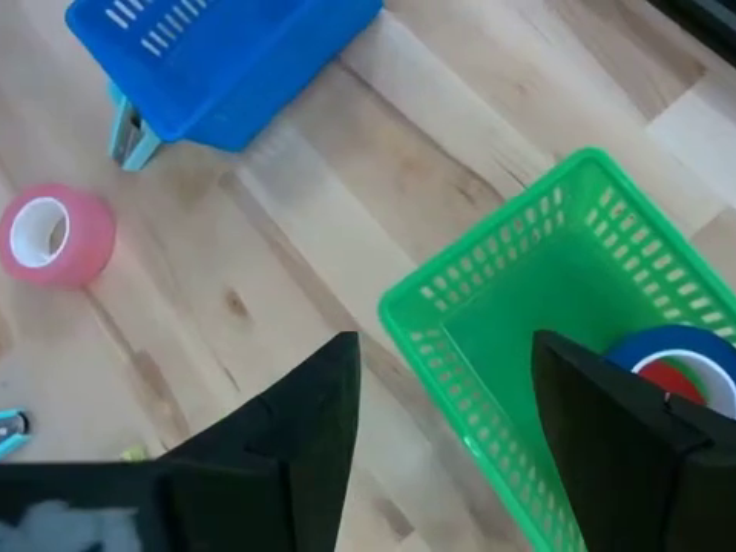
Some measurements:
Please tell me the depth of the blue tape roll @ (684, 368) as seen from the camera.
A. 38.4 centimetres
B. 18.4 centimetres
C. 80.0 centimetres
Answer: B
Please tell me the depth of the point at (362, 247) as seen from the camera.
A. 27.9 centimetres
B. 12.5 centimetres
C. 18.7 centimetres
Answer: A
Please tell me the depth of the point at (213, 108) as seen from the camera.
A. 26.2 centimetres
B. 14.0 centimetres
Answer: A
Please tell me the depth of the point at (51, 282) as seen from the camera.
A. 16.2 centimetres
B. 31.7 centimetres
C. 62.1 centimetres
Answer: B
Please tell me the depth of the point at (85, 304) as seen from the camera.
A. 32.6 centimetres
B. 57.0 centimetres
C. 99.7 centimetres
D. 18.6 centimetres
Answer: A
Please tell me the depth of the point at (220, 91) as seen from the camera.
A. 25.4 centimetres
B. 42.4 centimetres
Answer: A
